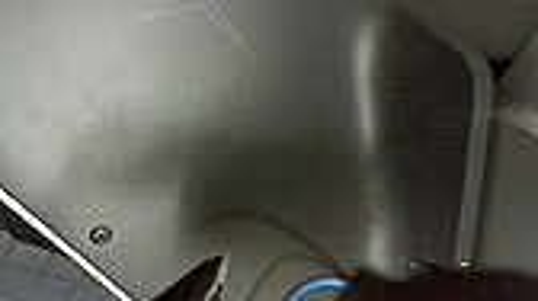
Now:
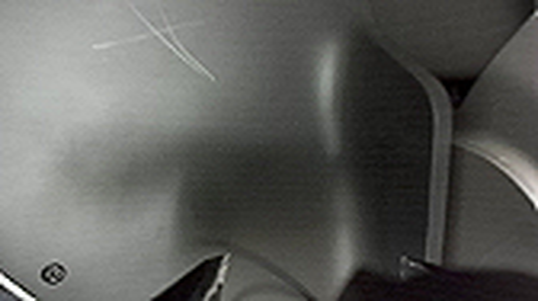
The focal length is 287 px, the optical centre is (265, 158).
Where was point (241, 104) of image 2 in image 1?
[279, 77]
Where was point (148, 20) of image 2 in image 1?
out of view
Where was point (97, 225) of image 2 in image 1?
[141, 190]
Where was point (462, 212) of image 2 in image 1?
[498, 187]
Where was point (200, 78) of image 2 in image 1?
[240, 50]
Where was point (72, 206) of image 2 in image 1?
[118, 171]
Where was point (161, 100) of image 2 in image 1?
[203, 71]
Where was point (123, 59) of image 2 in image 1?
[168, 29]
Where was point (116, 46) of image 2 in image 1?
[162, 16]
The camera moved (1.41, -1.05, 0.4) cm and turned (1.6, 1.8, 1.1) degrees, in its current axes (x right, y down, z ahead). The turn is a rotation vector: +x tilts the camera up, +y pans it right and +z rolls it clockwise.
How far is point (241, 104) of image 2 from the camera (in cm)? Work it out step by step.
Same point in image 1: (279, 77)
Lens distortion: small
Without the rotation = (279, 77) rotated by (-1.6, -1.8, -1.1) degrees = (268, 85)
Disparity in x = 268 - 241 = 27 px
Pixels from centre = 268 - 265 = 3 px
Depth = (focal length · move right - pixels from centre · move ahead) / disparity = (287 · 1.41 - 3 · 0.4) / 27 = (404.67 - 1.2) / 27 = 403.47 / 27 = 14.9 cm
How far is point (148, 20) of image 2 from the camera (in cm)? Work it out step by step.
Same point in image 1: out of view, so can't triangulate
Estimated depth ≈ 13.3 cm
